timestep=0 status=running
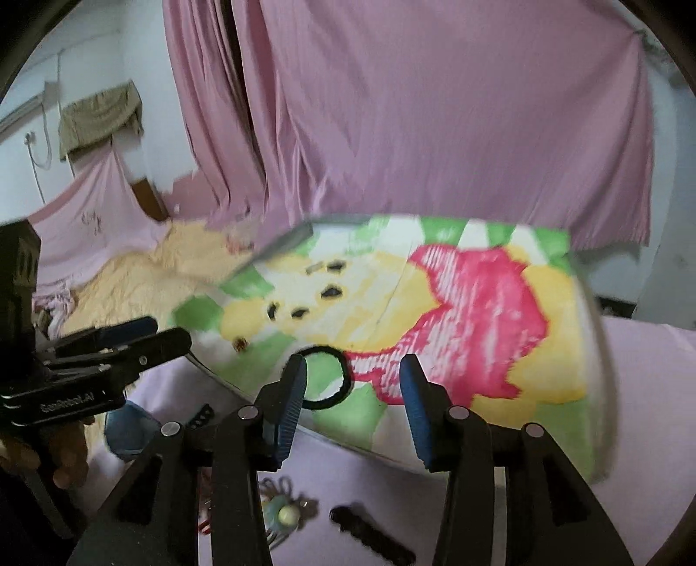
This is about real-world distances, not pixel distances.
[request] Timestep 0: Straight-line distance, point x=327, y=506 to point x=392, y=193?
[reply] 87.0 centimeters.
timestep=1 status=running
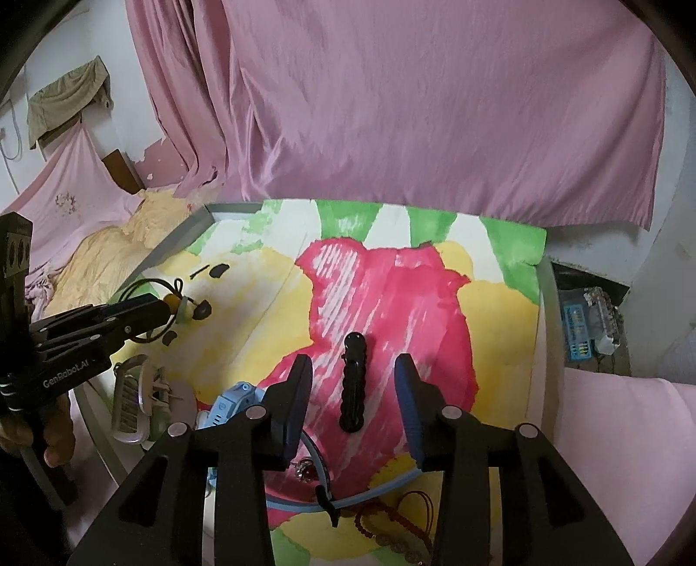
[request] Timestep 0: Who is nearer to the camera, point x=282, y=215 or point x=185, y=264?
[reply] Point x=282, y=215.
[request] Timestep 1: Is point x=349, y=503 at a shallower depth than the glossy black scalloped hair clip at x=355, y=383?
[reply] Yes.
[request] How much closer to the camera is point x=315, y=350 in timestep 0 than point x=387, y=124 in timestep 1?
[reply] 42.9 centimeters.
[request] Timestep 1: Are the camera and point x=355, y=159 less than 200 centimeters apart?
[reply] Yes.
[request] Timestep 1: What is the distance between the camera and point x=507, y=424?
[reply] 10.7 centimeters.
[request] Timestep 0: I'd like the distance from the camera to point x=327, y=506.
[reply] 11.8 centimeters.
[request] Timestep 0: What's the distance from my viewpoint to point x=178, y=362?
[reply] 23.0 centimeters.
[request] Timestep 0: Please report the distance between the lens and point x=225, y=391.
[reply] 19.5 centimeters.
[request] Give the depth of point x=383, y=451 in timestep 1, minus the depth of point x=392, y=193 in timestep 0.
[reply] -72.9 centimeters.
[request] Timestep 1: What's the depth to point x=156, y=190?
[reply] 155.2 centimeters.
